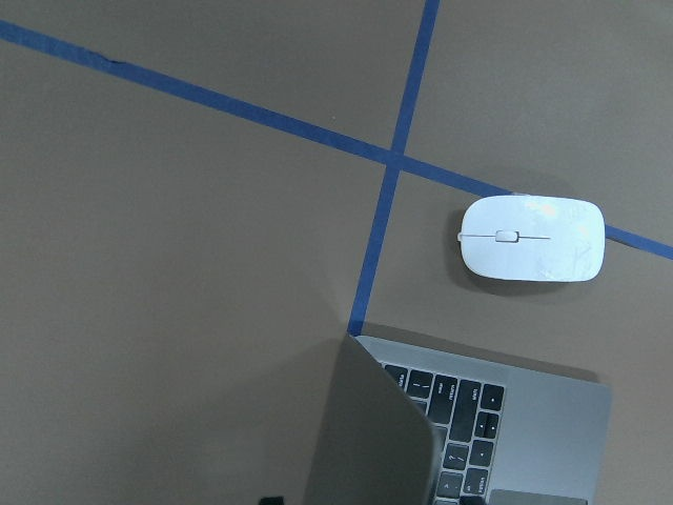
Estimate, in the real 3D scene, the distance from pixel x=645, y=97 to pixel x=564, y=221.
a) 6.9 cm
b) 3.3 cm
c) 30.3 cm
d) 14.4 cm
d
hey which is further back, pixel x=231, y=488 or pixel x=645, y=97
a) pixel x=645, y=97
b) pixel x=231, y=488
a
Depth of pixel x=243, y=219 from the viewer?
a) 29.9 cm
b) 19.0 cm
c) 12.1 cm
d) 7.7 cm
a
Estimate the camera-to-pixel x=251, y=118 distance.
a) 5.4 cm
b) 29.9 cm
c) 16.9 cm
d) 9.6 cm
b
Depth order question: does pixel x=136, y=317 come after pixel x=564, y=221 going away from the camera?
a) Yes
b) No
b
